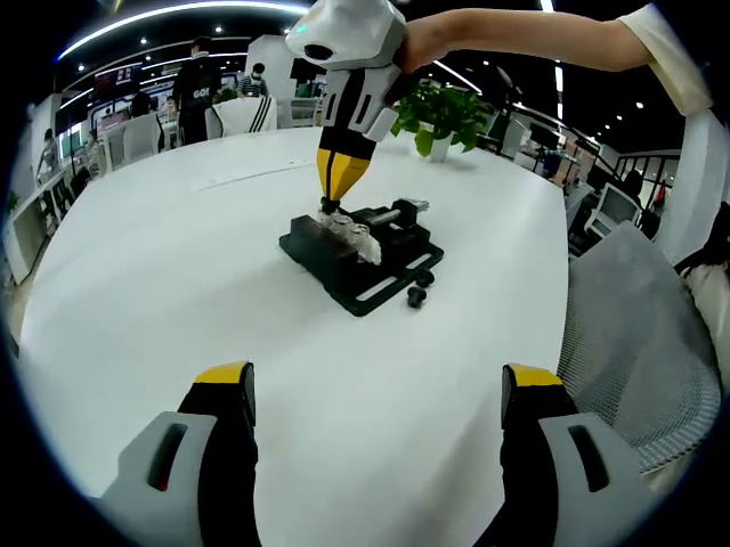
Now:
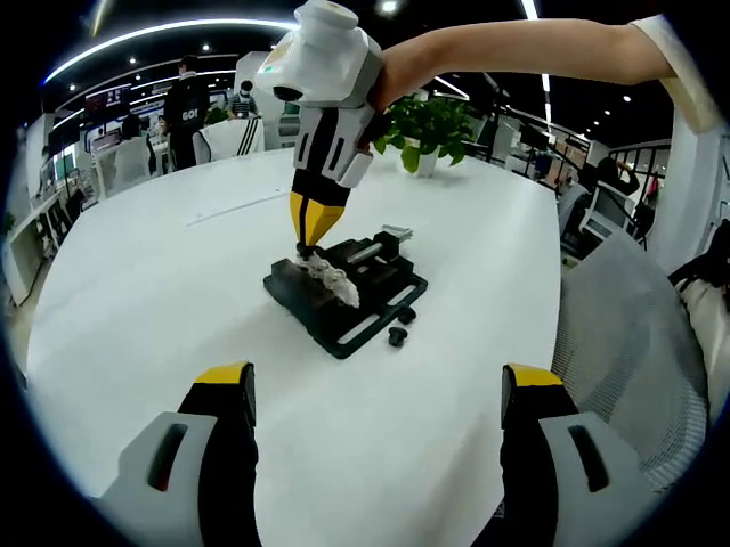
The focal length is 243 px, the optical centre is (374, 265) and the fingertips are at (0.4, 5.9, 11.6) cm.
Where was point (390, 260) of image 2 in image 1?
[408, 227]
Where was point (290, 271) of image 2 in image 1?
[310, 226]
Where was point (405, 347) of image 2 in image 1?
[423, 310]
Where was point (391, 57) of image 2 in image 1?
[414, 29]
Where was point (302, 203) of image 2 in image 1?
[330, 157]
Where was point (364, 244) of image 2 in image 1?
[382, 211]
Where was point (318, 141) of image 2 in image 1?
[346, 99]
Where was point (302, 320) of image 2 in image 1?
[319, 276]
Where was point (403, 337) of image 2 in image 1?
[422, 299]
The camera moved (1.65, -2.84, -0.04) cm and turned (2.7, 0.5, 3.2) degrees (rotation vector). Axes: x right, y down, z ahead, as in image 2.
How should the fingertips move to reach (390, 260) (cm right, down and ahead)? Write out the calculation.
In image 1: (408, 227)
Lens distortion: small
With the camera's turn undone = (408, 227) rotated by (-2.7, -0.5, -3.2) degrees = (404, 237)
Parallax in y = 237 - 260 = -23 px
Pixels from centre = 237 - 265 = -28 px
Depth = (focal length · move down - pixels from centre · move ahead) / parallax = (243 · (-2.84) - (-28) · (-0.04)) / (-23) = (-690.12 - 1.12) / (-23) = -691.24 / (-23) = 30.1 cm
Right of the camera = (x - centre x) · depth / focal length = (390 - 374) · 30.1 / 243 = 2.0 cm
Down from the camera = (y - centre y) · depth / focal length = (260 - 265) · 30.1 / 243 = -0.6 cm
From the fingertips = (right, down, depth) - fingertips = (2.0, -0.6, 30.1) - (0.4, 5.9, 11.6) = (1.6, -6.5, 18.5) cm
Would the fingertips close on that exact spot? no
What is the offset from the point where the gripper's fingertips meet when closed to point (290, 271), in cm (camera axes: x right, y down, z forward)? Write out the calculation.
In image 1: (310, 226)
Lens distortion: small
With the camera's turn undone = (310, 226) rotated by (-2.7, -0.5, -3.2) degrees = (306, 241)
Parallax in y = 241 - 271 = -30 px
Pixels from centre = 241 - 265 = -24 px
Depth = (focal length · move down - pixels from centre · move ahead) / parallax = (243 · (-2.84) - (-24) · (-0.04)) / (-30) = (-690.12 - 0.96) / (-30) = -691.08 / (-30) = 23.0 cm
Right of the camera ≈ -8.4 cm
Down from the camera ≈ 0.6 cm
From the fingertips = (right, down, depth) - fingertips = (-8.4, 0.6, 23.0) - (0.4, 5.9, 11.6) = (-8.8, -5.3, 11.4) cm
Would the fingertips close on that exact spot? no
